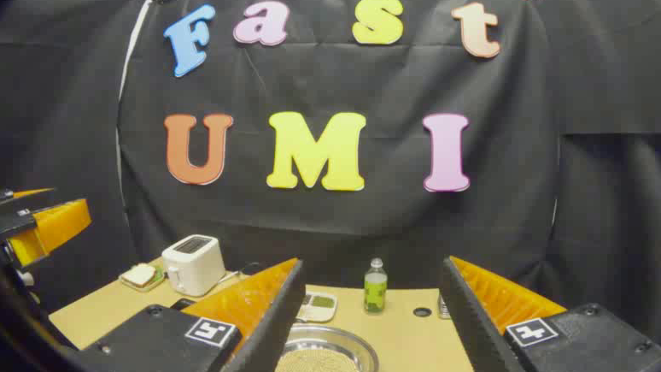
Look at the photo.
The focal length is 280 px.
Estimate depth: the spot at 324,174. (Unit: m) 0.962 metres or so.
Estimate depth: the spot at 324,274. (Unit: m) 0.987 metres or so.
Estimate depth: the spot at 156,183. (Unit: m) 0.967 metres or so.
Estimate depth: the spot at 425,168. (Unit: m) 0.897 metres or so.
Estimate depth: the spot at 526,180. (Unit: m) 0.834 metres or so.
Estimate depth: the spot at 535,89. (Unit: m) 0.777 metres or so.
